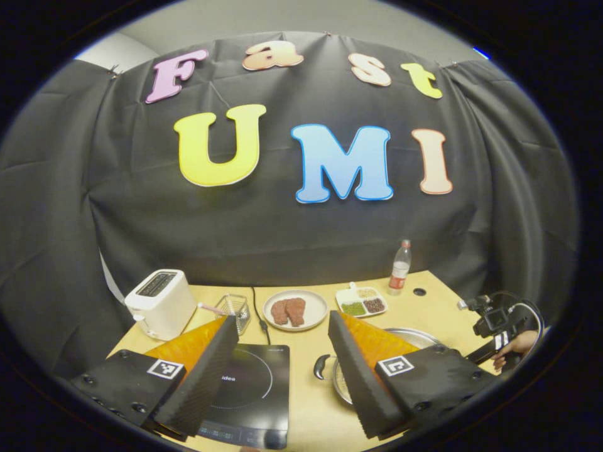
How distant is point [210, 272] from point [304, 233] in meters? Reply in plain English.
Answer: Point [304, 233] and point [210, 272] are 0.433 m apart.
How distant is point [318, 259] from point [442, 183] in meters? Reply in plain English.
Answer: Point [442, 183] and point [318, 259] are 0.628 m apart.
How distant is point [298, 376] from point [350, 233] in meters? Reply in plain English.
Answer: Point [350, 233] and point [298, 376] are 0.562 m apart.
